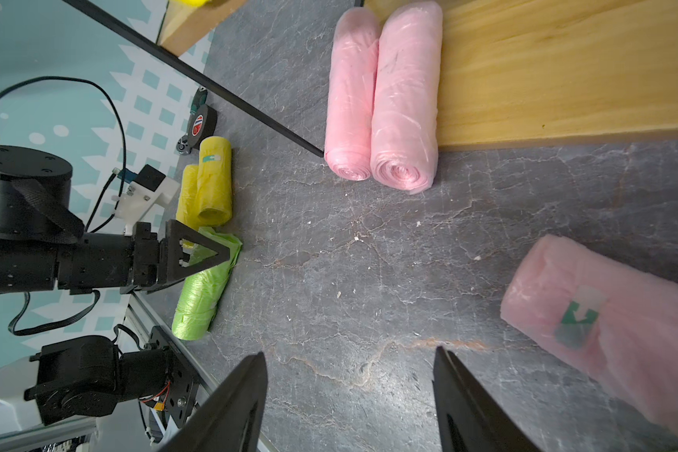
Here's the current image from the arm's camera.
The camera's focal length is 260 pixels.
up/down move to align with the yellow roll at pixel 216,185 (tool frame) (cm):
down: 4.0
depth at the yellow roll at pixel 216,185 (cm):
40.5
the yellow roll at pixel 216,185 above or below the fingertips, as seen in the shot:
above
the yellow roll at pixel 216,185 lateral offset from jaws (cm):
left: 20.3
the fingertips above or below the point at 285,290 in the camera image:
below
